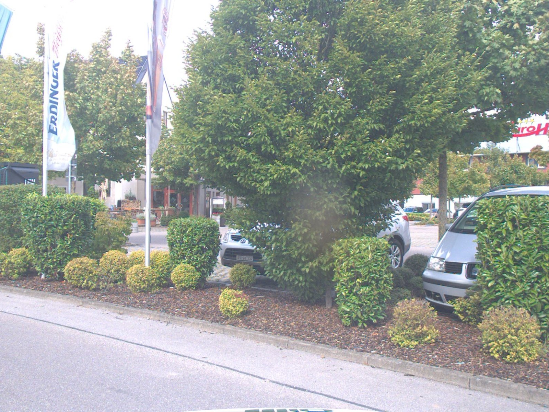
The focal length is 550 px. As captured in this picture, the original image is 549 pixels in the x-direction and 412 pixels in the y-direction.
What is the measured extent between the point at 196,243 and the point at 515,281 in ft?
17.2

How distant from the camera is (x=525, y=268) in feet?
18.3

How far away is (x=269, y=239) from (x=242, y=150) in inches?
50.4

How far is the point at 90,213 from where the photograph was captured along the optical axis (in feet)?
33.1

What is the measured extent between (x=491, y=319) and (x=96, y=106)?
16.5m

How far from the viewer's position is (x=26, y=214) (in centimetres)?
974

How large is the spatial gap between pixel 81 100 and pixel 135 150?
2370mm

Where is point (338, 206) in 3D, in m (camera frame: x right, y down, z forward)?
(0.74, 0.01, 6.39)

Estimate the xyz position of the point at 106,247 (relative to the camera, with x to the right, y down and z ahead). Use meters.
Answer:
(-3.38, 0.80, 11.07)

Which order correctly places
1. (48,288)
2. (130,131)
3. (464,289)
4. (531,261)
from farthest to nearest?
(130,131)
(48,288)
(464,289)
(531,261)

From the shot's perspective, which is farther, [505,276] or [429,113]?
[429,113]

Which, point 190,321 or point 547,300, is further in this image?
point 190,321

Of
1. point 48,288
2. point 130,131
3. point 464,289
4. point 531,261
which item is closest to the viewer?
point 531,261

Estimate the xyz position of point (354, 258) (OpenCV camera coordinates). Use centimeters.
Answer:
(88, 56, 614)

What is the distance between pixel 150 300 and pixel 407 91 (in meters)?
4.66

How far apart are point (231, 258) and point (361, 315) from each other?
4576 mm

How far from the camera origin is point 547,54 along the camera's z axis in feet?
28.1

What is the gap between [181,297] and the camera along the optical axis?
329 inches

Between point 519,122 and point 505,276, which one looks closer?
point 505,276

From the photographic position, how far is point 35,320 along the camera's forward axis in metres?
7.54

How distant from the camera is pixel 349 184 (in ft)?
21.7

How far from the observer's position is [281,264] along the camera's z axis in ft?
23.2

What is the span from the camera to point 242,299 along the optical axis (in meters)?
6.97
